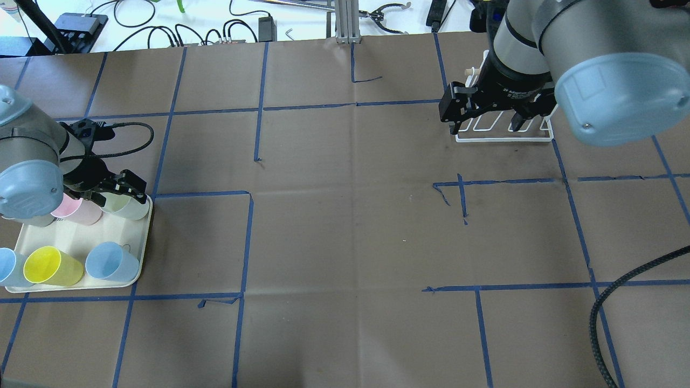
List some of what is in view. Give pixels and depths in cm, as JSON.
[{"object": "black power adapter", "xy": [267, 26], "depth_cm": 121.7}, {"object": "metal grabber tool", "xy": [377, 15], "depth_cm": 120.9}, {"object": "aluminium frame post", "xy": [347, 31], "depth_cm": 103.2}]
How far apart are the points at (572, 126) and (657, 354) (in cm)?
69.0
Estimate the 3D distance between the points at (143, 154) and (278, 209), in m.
0.393
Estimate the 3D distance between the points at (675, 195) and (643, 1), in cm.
77.8
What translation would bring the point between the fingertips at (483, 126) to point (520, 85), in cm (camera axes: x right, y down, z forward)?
-1.6, -1.8, -15.7
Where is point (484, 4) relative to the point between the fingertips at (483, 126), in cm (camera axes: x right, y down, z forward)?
-4.3, -12.9, -11.9
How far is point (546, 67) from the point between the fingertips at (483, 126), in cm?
18.6
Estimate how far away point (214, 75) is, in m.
1.051
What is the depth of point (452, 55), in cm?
103.3
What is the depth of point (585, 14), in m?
0.276
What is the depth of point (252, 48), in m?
1.093
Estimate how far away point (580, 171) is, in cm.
87.0
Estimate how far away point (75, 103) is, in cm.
104.2
